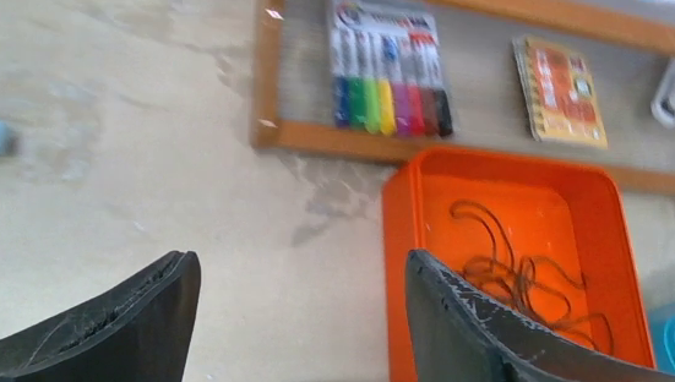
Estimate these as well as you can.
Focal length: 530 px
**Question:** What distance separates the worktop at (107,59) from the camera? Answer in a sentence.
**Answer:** The worktop at (107,59) appears at a camera distance of 381 millimeters.

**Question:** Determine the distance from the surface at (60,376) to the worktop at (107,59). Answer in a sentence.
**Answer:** As the crow flies, the surface at (60,376) to the worktop at (107,59) is 358 millimeters.

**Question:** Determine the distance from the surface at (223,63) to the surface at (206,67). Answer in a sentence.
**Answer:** The distance from the surface at (223,63) to the surface at (206,67) is 15 millimeters.

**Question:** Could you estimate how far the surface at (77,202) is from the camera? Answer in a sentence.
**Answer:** The surface at (77,202) sits 343 millimeters from the camera.

